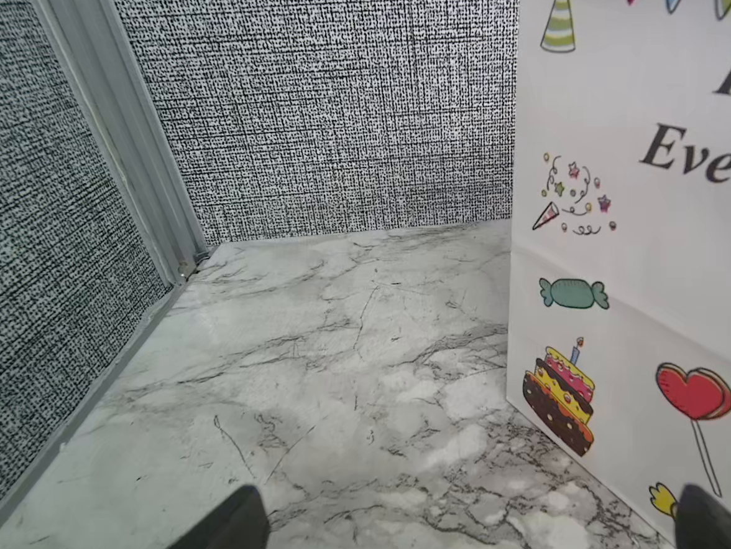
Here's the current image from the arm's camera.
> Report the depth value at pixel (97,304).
About 0.437 meters from the camera.
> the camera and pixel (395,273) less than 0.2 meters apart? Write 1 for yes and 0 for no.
0
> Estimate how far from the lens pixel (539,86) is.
Roughly 0.157 meters from the viewpoint.
